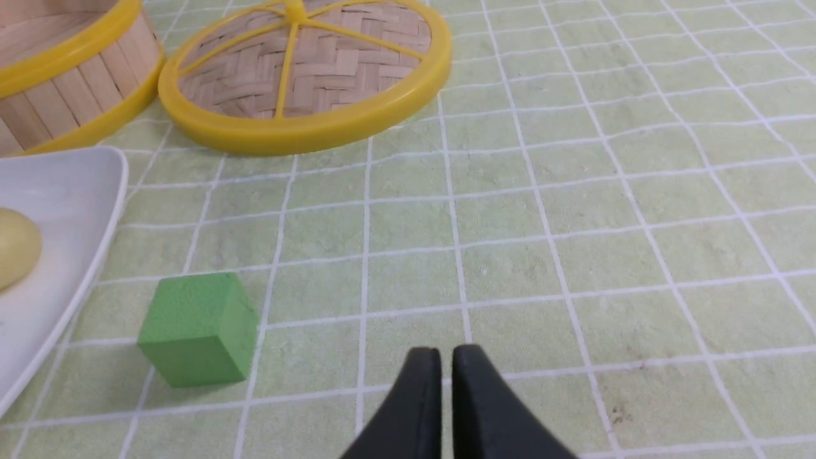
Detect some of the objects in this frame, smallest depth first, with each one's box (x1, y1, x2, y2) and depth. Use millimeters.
- green block: [137, 273, 259, 388]; 235 mm
- beige oval object: [0, 208, 42, 291]; 301 mm
- white plate: [0, 147, 128, 417]; 355 mm
- yellow woven basket: [0, 0, 164, 157]; 386 mm
- yellow woven lid: [159, 0, 451, 155]; 400 mm

